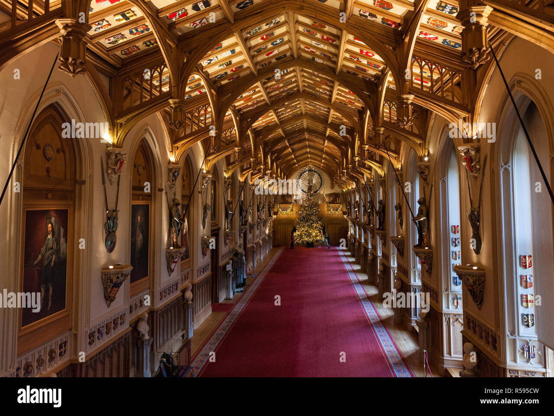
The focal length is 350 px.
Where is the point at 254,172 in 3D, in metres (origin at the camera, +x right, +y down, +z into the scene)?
(-1.19, -1.89, 18.41)

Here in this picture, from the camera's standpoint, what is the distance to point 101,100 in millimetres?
5931

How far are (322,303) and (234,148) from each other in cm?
652

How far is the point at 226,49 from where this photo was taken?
26.1ft

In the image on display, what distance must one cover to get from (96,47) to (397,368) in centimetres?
856

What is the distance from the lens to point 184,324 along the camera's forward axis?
383 inches

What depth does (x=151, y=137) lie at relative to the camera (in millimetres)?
7786

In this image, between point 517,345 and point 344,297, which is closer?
point 517,345

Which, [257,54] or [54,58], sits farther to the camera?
[257,54]

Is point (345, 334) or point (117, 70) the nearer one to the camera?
point (117, 70)

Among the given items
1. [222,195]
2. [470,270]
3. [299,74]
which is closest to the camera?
[470,270]

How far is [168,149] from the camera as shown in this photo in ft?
28.1

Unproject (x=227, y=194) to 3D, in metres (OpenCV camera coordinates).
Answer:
(-2.00, -0.54, 14.21)

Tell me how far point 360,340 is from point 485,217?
17.4ft

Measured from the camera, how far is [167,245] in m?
8.75

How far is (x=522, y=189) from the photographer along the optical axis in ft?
15.9

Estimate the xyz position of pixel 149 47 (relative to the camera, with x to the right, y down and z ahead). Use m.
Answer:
(-2.37, -2.99, 6.51)

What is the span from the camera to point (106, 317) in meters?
6.04

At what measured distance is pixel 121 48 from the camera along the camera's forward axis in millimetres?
6114

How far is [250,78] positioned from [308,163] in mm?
24680

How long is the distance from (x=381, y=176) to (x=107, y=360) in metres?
10.9

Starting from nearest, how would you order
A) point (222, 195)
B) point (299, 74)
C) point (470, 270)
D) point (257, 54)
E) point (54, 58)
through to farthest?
1. point (54, 58)
2. point (470, 270)
3. point (257, 54)
4. point (299, 74)
5. point (222, 195)

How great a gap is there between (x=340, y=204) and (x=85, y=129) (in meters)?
29.2
